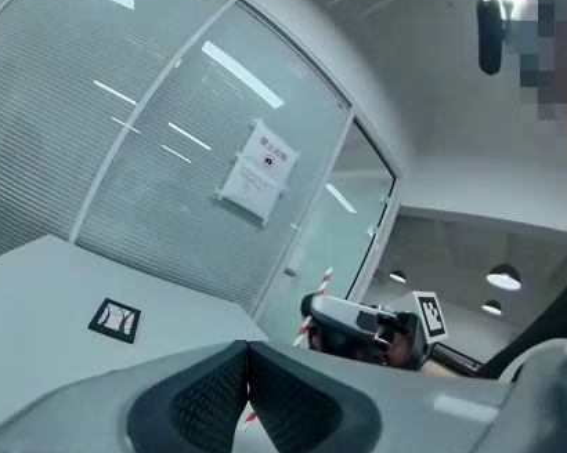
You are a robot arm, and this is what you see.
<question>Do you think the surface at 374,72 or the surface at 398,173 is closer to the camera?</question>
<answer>The surface at 374,72 is in front.</answer>
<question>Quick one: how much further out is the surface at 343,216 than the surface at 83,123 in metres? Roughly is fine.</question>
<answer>Looks like 1.1 metres.</answer>
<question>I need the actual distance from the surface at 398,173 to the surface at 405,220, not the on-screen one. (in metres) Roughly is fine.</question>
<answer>Close to 2.5 metres.</answer>
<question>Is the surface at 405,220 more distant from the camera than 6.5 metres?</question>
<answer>No</answer>
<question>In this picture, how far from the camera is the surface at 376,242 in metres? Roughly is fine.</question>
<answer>Depth: 1.9 metres.</answer>
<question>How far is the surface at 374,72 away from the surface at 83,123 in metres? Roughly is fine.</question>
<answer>Approximately 2.1 metres.</answer>
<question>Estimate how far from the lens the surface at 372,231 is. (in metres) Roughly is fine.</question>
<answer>It's 2.0 metres away.</answer>
